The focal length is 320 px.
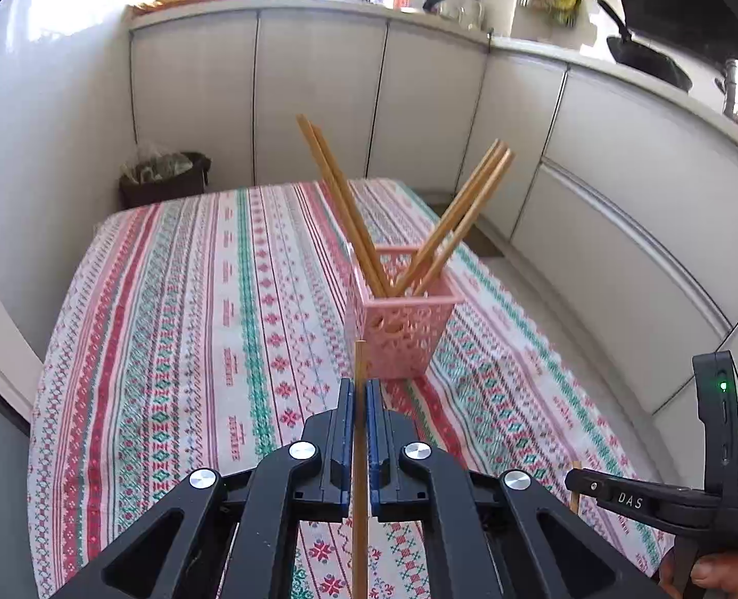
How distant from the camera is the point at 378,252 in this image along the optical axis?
0.272 meters

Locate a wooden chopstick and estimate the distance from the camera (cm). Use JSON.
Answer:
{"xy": [360, 490], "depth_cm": 10.5}

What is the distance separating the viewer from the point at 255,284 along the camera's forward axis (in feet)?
1.165

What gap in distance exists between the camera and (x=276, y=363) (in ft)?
0.931

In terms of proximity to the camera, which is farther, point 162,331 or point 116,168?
point 116,168

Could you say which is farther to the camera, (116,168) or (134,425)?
(116,168)

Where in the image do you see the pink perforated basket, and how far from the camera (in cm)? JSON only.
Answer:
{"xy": [399, 330], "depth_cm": 24.2}

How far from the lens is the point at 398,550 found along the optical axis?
0.173 metres

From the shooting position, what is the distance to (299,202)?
1.665 ft

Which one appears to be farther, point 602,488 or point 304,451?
point 602,488

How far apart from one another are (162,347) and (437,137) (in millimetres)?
1126

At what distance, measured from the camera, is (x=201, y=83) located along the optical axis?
0.682m

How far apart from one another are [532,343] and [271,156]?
0.940 m

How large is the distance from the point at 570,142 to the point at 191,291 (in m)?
0.943

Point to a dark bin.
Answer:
(166, 178)

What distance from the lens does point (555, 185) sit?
77.0 cm

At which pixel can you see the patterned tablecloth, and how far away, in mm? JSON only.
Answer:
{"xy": [182, 335], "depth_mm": 284}

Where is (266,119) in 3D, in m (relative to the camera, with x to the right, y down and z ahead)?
(-0.315, -0.564, 0.840)

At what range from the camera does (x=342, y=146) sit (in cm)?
99.1

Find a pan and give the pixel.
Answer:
[647, 61]

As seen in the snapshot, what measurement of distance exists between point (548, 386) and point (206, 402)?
13.44 inches

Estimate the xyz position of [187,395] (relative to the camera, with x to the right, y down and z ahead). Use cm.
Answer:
(-16.0, 8.3, 23.9)
